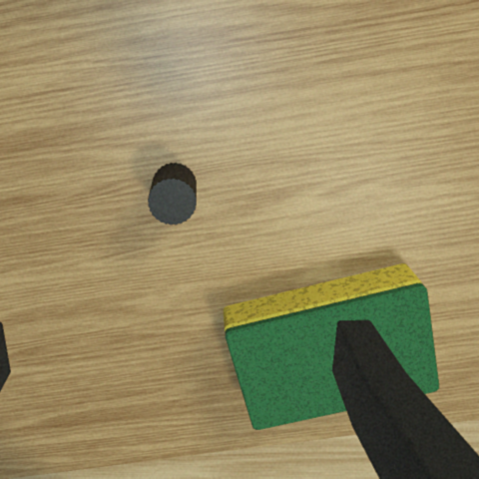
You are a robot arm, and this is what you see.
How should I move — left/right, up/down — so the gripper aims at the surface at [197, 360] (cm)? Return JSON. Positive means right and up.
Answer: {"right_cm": 0.6, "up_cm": -11.4}
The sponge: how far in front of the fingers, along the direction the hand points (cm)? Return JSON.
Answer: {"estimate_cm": 12.3}
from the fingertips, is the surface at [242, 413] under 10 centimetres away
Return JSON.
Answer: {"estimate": false}
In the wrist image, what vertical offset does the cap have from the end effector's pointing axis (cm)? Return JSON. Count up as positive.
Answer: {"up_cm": 0.7}
